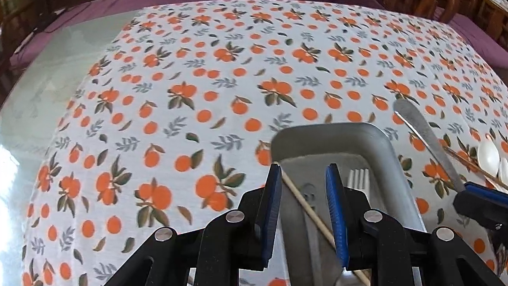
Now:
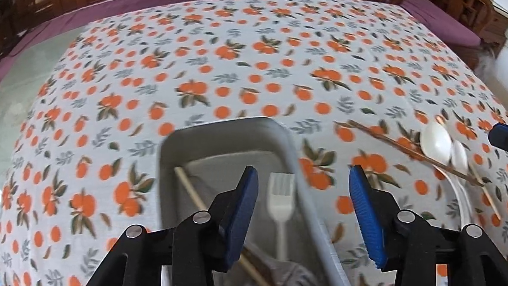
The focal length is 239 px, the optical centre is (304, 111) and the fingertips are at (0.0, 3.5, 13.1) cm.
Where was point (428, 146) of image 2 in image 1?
[482, 160]
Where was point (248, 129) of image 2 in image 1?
[350, 133]
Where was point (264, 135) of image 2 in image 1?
[362, 139]
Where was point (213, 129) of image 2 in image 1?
[321, 130]
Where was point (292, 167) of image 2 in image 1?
[388, 170]
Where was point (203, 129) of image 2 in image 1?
[311, 129]
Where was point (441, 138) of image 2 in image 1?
[492, 154]
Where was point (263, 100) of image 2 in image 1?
[346, 106]
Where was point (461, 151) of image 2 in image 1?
[506, 167]
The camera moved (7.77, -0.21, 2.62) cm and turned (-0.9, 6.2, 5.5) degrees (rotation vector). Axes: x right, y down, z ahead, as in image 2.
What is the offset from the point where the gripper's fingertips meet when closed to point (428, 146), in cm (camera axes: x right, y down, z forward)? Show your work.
Match in image 1: (482, 160)
Lens distortion: too large to triangulate
Depth by eye ≈ 28.3 cm
Right of the camera ≈ 16.4 cm
Down from the camera ≈ 4.6 cm
Offset = (right, down, depth) − fingertips = (16.4, 4.6, 28.3) − (0.0, 3.5, 13.1) = (16.4, 1.1, 15.2) cm
Would closing now pinch that exact spot? no
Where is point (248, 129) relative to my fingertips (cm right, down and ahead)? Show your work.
Match in image 1: (350, 133)
Lens distortion: small
Corrected for the turn = (350, 133) rotated by (0.9, -6.2, -5.5) degrees = (325, 126)
Parallax in x = 325 − 248 = 77 px
Pixels from centre = 325 − 304 = 21 px
Depth = (focal length × move right − pixels from centre × move ahead) ÷ parallax = (239 × 7.77 − 21 × 2.62) ÷ 77 = (1857.03 − 55.02) ÷ 77 = 1802.01 ÷ 77 = 23.4 cm
Right of the camera = (x − centre x) × depth ÷ focal length = (248 − 304) × 23.4 ÷ 239 = -5.5 cm
Down from the camera = (y − centre y) × depth ÷ focal length = (129 − 111) × 23.4 ÷ 239 = 1.8 cm
Offset = (right, down, depth) − fingertips = (-5.5, 1.8, 23.4) − (0.0, 3.5, 13.1) = (-5.5, -1.7, 10.3) cm
Would closing now pinch that exact spot? no
